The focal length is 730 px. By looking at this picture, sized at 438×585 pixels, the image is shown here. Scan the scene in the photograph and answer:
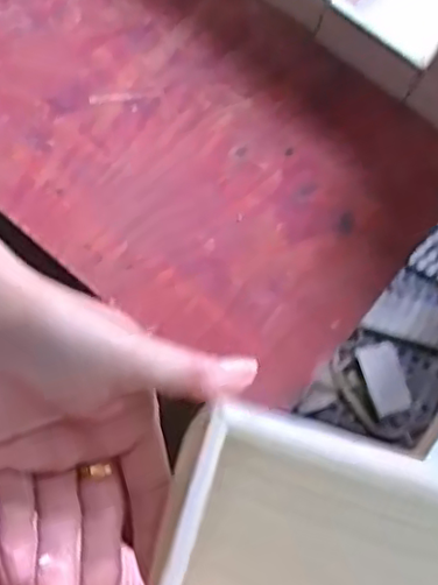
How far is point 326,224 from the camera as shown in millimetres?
652

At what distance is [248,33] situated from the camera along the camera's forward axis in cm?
67.6

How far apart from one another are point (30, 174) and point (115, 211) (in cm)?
8.4

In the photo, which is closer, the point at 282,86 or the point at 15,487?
the point at 15,487

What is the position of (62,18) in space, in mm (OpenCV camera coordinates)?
(-147, -258, 662)

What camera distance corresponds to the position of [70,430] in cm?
32.9

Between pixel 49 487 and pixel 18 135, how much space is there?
40.3 centimetres

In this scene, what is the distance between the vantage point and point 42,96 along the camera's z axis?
2.116ft

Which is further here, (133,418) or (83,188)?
(83,188)

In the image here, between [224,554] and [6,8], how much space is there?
54.9cm

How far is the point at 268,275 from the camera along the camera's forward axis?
617mm

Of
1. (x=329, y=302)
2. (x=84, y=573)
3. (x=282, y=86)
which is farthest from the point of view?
(x=282, y=86)

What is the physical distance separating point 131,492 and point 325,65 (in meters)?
0.470

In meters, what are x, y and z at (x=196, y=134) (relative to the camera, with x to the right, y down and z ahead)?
(-0.021, -0.142, 0.648)

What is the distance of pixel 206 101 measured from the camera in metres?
0.654

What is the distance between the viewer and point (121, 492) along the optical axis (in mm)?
331

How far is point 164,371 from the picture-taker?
0.310m

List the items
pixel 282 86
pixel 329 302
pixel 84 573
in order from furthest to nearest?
pixel 282 86
pixel 329 302
pixel 84 573

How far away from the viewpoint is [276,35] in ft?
2.219

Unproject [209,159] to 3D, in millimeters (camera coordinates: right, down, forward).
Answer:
(-9, -119, 644)

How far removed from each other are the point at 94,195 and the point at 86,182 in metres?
0.014

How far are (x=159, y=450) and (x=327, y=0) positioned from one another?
0.443 metres

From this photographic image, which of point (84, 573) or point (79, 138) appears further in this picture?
point (79, 138)
